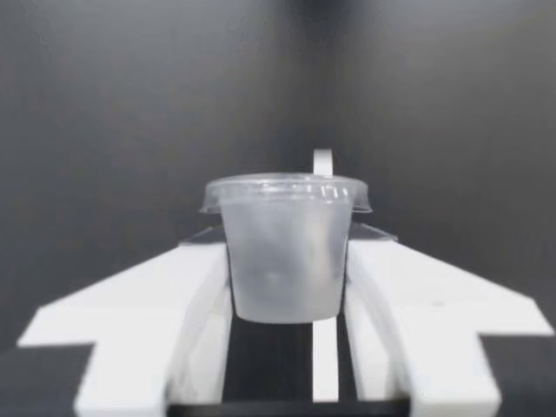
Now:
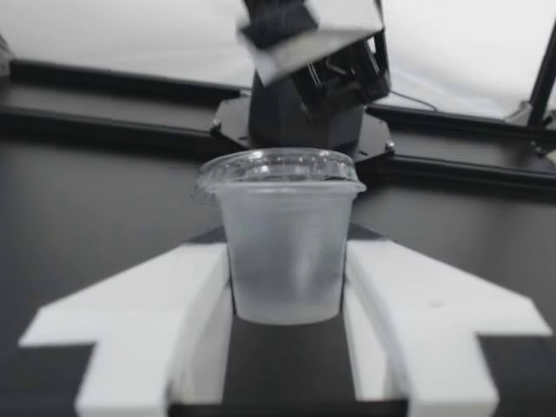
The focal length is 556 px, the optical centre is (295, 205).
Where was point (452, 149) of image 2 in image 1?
out of view
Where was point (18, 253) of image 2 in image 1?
[3, 31]
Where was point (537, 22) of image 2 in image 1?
out of view
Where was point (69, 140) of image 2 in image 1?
out of view
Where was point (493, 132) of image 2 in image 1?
out of view
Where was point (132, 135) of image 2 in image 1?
out of view
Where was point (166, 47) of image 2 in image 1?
out of view
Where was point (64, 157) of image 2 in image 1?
out of view
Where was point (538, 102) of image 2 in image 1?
out of view
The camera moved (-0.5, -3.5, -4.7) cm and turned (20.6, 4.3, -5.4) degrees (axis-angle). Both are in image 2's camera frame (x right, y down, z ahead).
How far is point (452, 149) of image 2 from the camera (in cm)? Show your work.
In image 1: out of view, so can't triangulate
Depth by eye ≈ 66.5 cm
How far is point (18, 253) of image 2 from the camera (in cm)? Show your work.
In image 1: (3, 31)
Lens distortion: small
Without the rotation = (3, 31) rotated by (-20.6, -4.3, 5.4) degrees = (-27, 205)
Shift in y = 205 - 253 = -48 px
Pixels from centre = 205 - 205 = 0 px
Depth = (focal length * move down - pixels from centre * move ahead) / shift = (556 * (-3.5) - 0 * (-4.7)) / (-48) = (-1946 - 0) / (-48) = -1946 / (-48) = 40.5 cm
